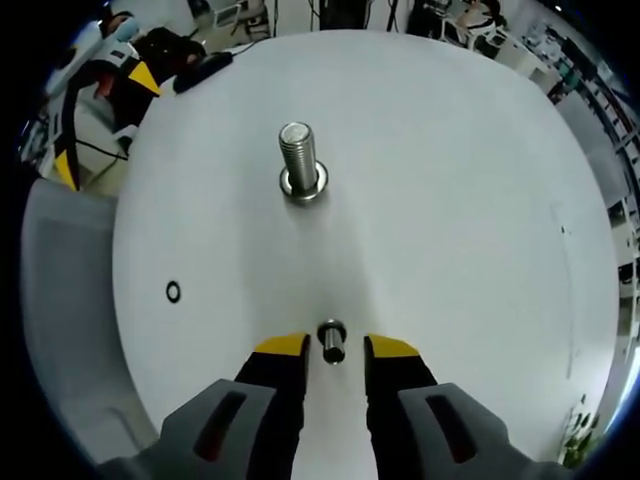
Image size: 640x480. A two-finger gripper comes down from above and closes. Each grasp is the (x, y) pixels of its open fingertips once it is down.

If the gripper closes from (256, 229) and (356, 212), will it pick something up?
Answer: No

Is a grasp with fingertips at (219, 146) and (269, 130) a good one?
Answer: No

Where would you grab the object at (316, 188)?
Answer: [[271, 170], [331, 156]]

